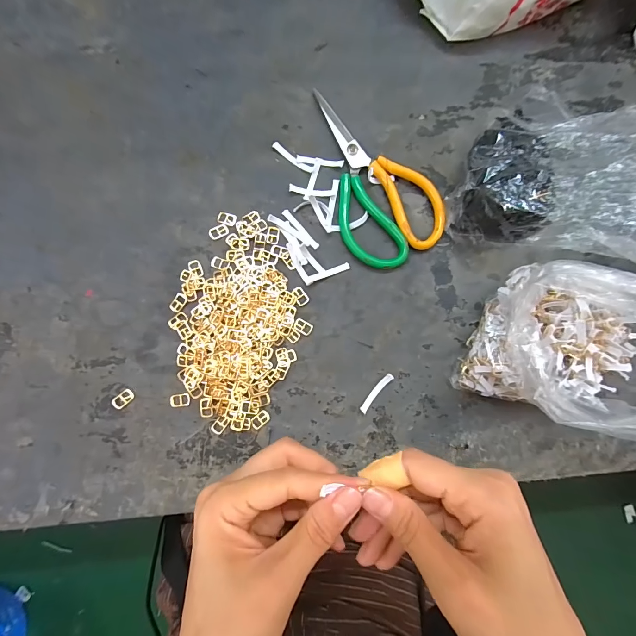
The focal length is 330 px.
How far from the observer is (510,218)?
0.287 meters

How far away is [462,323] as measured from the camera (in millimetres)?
331

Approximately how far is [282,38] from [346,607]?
55.7 centimetres

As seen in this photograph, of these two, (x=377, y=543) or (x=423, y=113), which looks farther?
(x=423, y=113)

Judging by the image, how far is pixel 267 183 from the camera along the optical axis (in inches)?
13.17

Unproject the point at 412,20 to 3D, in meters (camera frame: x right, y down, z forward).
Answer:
(0.100, -0.314, 0.348)

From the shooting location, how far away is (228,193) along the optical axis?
33.2cm

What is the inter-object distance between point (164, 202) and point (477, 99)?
34.4cm

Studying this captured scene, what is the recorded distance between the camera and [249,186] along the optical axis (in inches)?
13.15

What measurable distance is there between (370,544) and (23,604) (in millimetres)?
1279

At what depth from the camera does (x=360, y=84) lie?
346mm

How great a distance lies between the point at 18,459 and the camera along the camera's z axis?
0.996 ft

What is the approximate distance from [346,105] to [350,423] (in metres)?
0.323

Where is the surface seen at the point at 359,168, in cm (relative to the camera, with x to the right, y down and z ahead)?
(4.2, -15.1, 33.4)

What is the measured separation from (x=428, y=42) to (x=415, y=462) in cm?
41.4

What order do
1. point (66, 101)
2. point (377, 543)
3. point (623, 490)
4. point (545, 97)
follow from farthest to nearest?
point (623, 490) > point (66, 101) > point (545, 97) > point (377, 543)

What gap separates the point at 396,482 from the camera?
0.174 meters

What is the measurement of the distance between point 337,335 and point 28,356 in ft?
0.953

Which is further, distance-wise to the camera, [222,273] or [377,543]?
[222,273]

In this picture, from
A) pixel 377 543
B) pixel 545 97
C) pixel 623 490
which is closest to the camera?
pixel 377 543

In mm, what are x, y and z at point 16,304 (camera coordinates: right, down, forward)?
(-285, -13, 313)

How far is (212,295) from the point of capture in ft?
1.048
